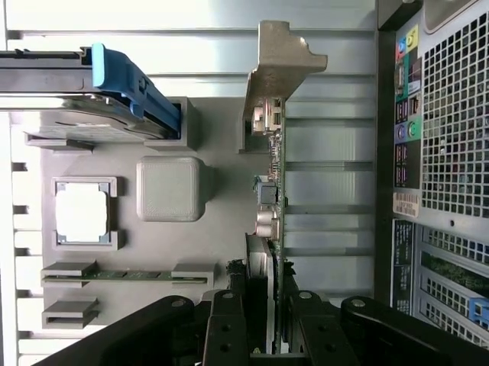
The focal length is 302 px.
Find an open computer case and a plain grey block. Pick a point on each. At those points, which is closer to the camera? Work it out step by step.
Open computer case: at (451, 114), depth: about 18.7 cm
Plain grey block: at (170, 188), depth: about 13.0 cm
Comparison: 13.0 < 18.7
Closer: plain grey block
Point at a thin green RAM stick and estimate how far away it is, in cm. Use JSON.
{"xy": [126, 275], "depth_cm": 25.8}
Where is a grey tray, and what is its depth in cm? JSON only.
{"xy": [222, 229], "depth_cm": 27.3}
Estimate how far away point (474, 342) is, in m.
0.175
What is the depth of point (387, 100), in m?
0.254
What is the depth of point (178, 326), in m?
0.096
